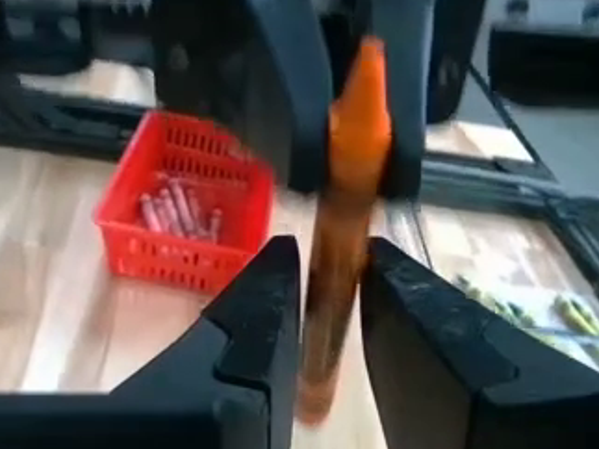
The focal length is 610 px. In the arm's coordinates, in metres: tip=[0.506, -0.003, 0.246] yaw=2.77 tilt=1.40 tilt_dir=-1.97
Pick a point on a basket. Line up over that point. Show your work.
Basket: at (182, 151)
Where the gripper would land: (340, 272)
Error right in the picture: about -0.057 m
Error up in the picture: about 0.366 m
Picture right, in the arm's axes = (cos(yaw), sin(yaw)) = (cos(2.77), sin(2.77)) = (-0.932, 0.363)
Picture up, in the arm's axes = (-sin(yaw), cos(yaw)) = (-0.363, -0.932)
Move = error right * picture right + error up * picture up = -0.057 * (-0.932, 0.363) + 0.366 * (-0.363, -0.932) = (-0.080, -0.362) m
Goal = tip + move = (0.506, -0.003) + (-0.080, -0.362) = (0.426, -0.365) m
Length of the move = sqrt((-0.080)^2 + (-0.362)^2) = 0.371 m
Lined up before the move (within 0.02 m)? 0.371 >= 0.02, so no
